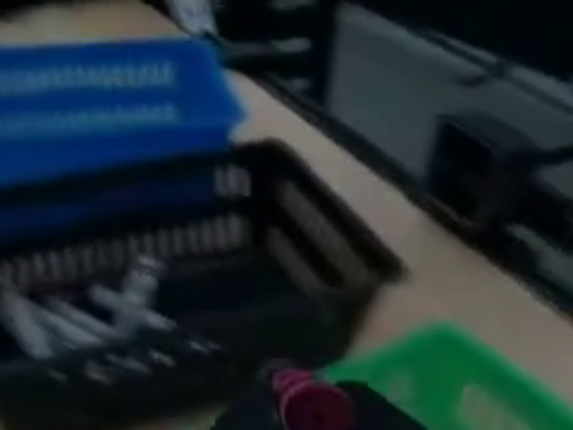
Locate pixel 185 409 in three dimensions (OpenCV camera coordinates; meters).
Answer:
(-0.037, 0.071, 0.274)

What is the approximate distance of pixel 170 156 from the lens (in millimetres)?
335

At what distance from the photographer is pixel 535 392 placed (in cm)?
22.0

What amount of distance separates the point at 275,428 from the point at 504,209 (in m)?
0.304

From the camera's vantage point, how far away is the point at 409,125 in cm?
259.0

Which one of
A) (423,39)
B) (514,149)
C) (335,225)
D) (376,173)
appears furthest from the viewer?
(423,39)

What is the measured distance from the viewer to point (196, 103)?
444 millimetres

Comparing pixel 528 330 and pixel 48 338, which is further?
pixel 528 330

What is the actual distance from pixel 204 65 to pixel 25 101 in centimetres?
10.2

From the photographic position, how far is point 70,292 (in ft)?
1.077

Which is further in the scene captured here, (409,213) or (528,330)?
(409,213)

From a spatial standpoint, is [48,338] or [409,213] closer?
[48,338]

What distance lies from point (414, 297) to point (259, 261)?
0.072 m

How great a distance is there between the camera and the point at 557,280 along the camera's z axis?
14.27 inches

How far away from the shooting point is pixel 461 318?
341 millimetres

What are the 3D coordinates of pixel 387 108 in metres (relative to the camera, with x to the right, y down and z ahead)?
(0.339, -0.354, 2.696)

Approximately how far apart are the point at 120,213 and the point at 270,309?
0.337 feet

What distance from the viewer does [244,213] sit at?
1.178ft

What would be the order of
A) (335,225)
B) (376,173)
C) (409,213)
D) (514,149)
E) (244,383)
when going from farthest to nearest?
1. (376,173)
2. (409,213)
3. (514,149)
4. (335,225)
5. (244,383)

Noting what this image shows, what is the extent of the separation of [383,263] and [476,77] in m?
2.854

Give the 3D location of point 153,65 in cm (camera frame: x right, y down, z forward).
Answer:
(-7.5, -8.4, 44.3)

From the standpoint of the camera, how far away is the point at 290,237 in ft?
1.113
